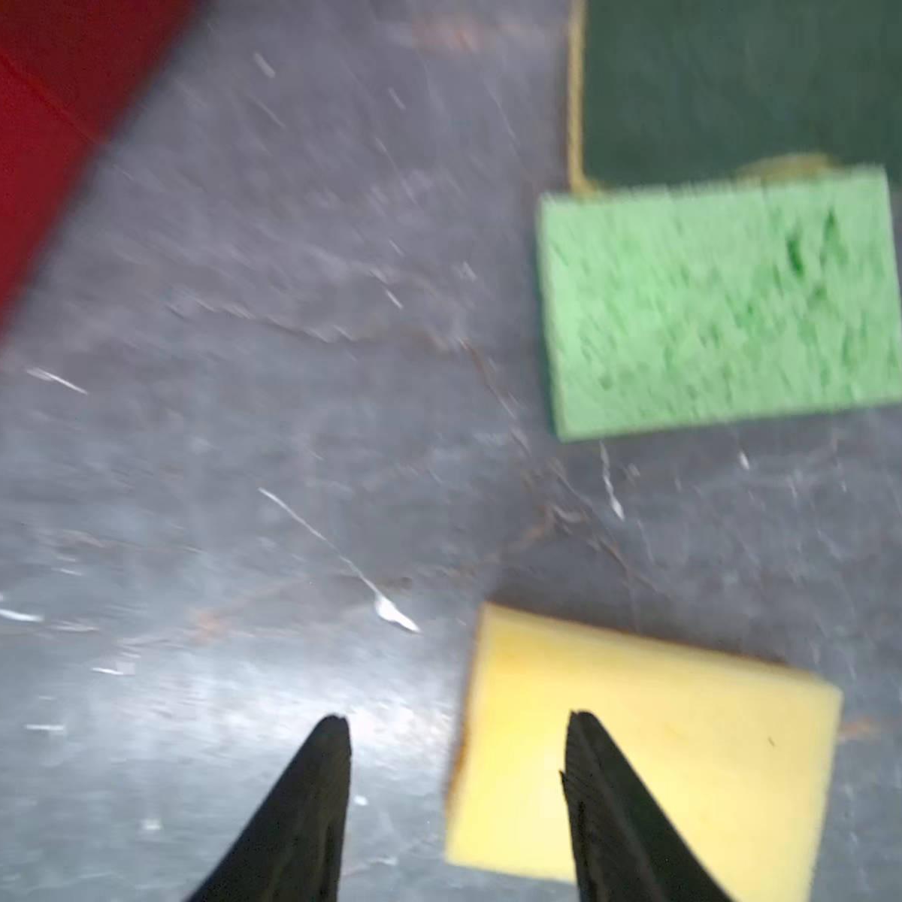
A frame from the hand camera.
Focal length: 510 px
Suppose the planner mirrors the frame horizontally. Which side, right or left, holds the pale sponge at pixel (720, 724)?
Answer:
Left
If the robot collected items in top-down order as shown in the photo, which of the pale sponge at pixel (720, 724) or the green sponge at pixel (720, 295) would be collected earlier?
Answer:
The green sponge
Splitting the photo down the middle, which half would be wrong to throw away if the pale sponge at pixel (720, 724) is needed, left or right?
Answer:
Right
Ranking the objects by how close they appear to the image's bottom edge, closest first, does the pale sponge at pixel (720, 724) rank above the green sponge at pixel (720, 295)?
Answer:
Yes
